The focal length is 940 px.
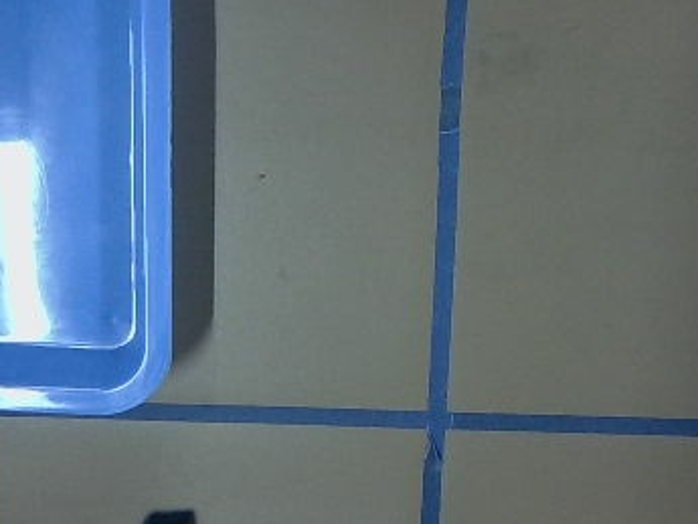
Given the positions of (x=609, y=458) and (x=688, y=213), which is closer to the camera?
(x=688, y=213)

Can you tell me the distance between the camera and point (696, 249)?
469mm

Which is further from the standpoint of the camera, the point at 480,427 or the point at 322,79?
the point at 480,427

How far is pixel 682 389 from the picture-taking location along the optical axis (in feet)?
1.614

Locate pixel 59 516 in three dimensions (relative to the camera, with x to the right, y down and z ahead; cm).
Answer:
(-15.7, 13.8, 53.5)

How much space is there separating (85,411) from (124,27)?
18.9 cm

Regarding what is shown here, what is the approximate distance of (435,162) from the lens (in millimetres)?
464

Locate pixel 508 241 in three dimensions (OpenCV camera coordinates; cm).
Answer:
(8.1, -1.0, 47.4)

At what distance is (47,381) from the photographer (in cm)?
48.6

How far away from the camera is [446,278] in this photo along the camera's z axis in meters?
0.482

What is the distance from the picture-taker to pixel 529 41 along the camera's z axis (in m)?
0.444

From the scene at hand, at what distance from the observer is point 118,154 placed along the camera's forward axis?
0.472 meters

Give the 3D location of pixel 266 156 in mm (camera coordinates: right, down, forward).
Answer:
(-41, -52, 469)

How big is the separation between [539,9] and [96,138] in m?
0.226

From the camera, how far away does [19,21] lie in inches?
17.97

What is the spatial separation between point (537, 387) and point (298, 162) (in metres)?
0.172

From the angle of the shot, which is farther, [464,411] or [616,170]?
[464,411]

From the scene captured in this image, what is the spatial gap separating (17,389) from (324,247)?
0.546ft

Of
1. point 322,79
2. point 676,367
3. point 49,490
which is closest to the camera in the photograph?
point 322,79

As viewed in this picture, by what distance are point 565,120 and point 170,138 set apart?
195 mm

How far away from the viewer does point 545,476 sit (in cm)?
51.1

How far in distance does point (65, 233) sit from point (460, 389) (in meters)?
0.218

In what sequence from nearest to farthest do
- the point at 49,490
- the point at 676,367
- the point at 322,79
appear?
the point at 322,79, the point at 676,367, the point at 49,490
